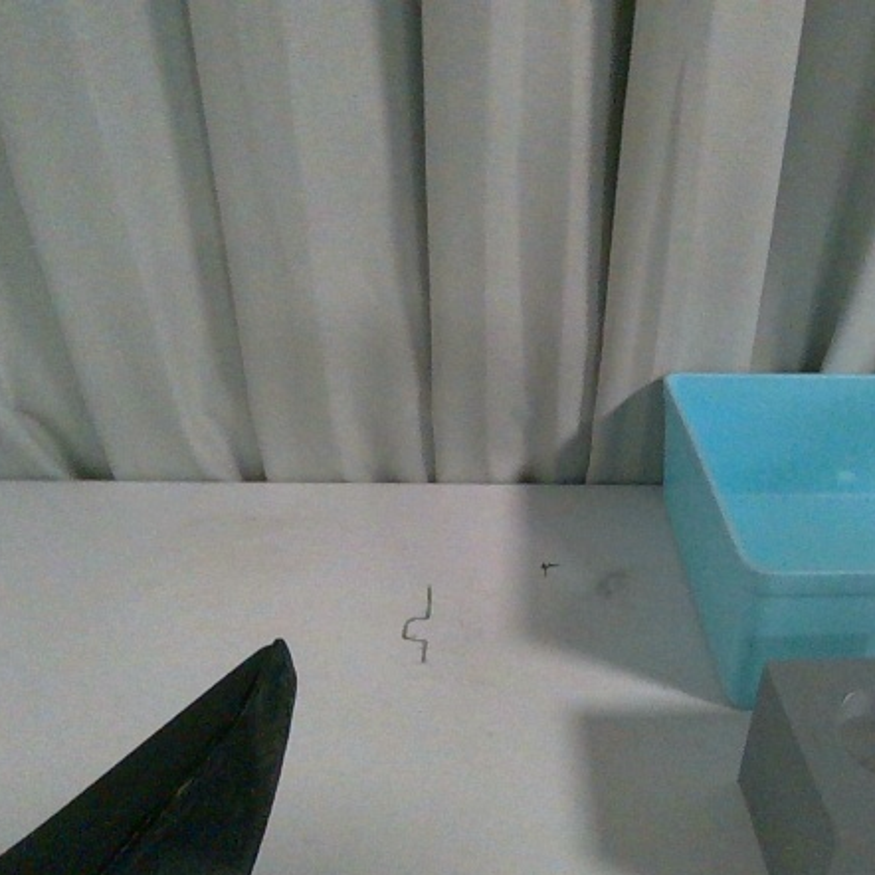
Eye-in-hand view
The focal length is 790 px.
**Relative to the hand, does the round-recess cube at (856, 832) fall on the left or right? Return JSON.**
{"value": "right"}

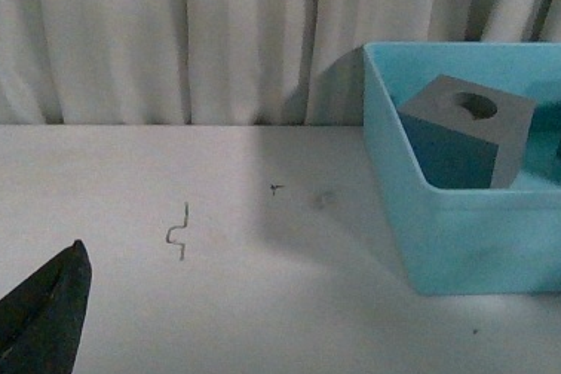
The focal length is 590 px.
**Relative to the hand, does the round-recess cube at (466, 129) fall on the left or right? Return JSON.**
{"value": "right"}

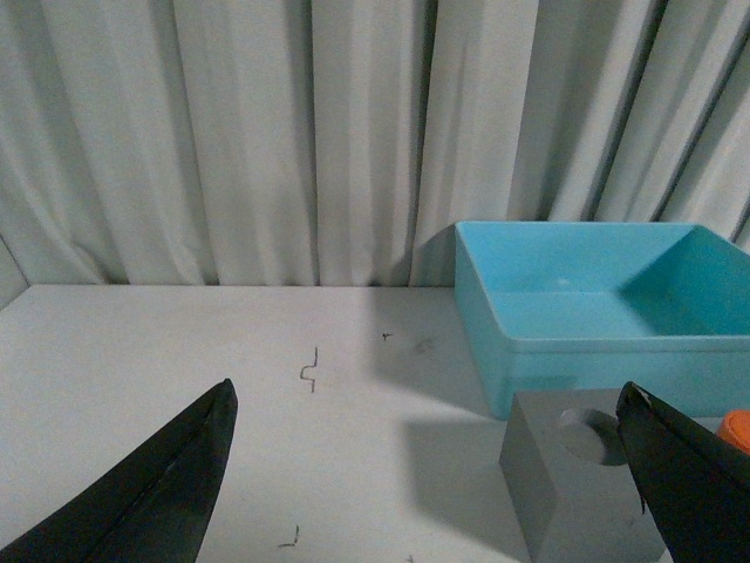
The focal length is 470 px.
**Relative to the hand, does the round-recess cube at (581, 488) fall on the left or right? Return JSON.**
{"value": "right"}

